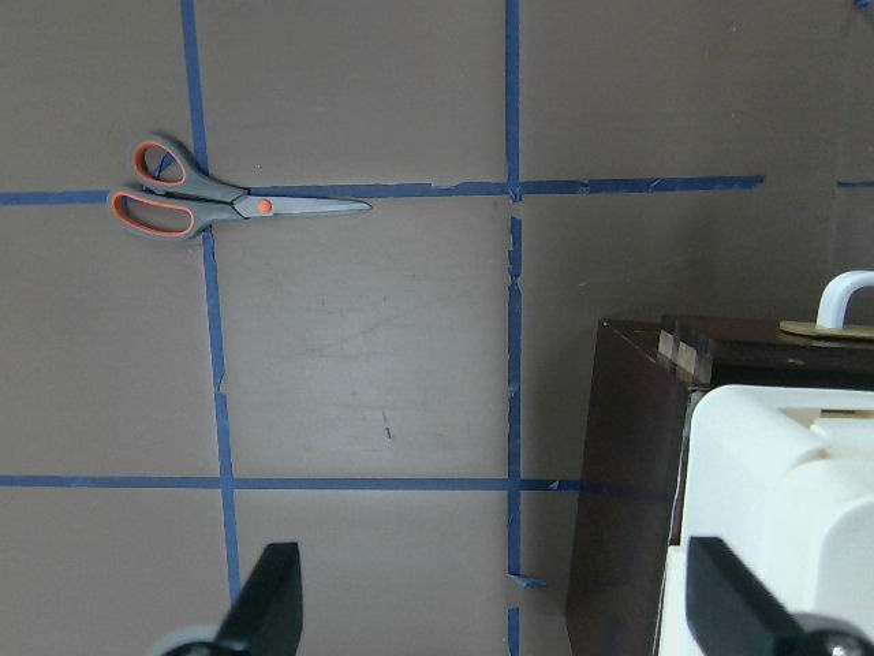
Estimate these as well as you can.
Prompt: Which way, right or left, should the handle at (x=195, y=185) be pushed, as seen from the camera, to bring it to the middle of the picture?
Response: right

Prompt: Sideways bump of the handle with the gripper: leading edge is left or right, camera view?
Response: left

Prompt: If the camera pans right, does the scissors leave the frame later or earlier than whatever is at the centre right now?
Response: earlier

